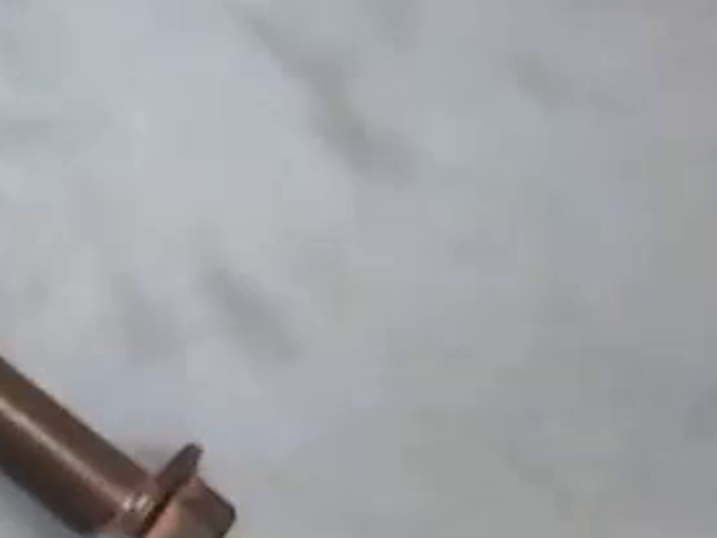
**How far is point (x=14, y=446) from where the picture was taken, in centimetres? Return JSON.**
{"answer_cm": 12.2}

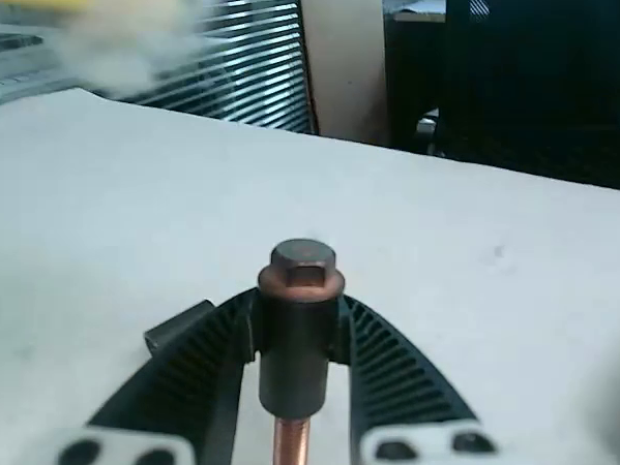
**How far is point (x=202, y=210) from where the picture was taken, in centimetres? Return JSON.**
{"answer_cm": 39.3}

